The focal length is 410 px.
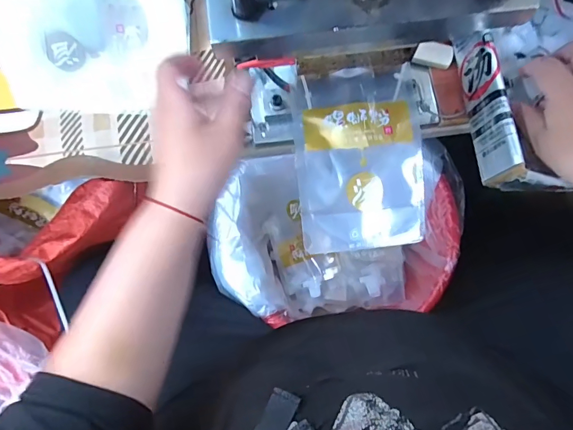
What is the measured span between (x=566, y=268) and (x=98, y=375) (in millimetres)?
526

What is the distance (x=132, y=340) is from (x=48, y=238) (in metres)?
0.29

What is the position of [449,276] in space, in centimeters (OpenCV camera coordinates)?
(23.8, 8.9, 59.1)

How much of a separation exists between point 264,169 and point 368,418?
1.287 ft

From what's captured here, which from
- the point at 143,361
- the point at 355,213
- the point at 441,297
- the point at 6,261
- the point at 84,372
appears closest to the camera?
the point at 84,372

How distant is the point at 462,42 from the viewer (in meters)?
0.43

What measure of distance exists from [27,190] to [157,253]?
0.21 meters

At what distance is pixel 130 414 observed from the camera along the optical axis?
0.31m

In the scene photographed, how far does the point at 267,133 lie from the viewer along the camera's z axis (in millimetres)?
435

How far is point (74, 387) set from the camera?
0.29 meters

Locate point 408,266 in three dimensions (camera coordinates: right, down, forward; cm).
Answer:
(20.6, 8.6, 68.6)

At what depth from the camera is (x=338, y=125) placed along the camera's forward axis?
36.7 centimetres

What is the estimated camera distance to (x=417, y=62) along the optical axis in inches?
17.73

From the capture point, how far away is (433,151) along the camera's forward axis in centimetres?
61.0

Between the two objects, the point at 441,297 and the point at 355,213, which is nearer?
the point at 355,213

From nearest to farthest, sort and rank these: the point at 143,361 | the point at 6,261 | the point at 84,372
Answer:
the point at 84,372, the point at 143,361, the point at 6,261

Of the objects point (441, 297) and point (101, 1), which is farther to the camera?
point (441, 297)

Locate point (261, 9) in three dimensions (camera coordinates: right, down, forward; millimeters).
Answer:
(-17, -146, 288)

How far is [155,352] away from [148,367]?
0.039 feet

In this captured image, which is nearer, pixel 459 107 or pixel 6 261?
pixel 459 107

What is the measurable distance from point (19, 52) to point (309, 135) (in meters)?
0.30

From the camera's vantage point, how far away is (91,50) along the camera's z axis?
0.42 m

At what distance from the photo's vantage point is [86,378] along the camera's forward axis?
0.29m
